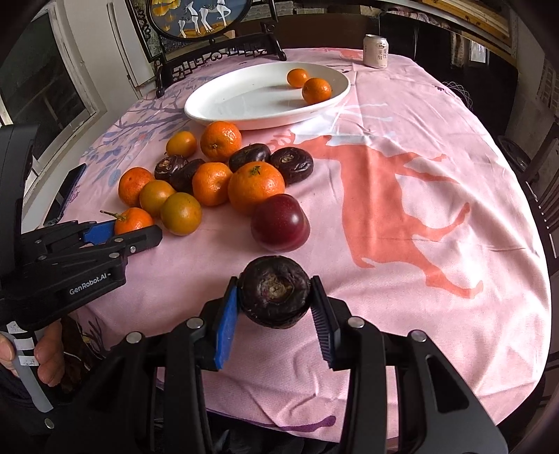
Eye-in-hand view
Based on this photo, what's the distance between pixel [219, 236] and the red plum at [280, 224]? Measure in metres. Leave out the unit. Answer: 0.064
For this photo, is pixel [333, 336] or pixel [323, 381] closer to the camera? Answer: pixel [333, 336]
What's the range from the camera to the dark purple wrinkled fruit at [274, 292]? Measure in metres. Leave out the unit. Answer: 0.104
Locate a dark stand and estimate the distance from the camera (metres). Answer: [217, 49], 0.458m
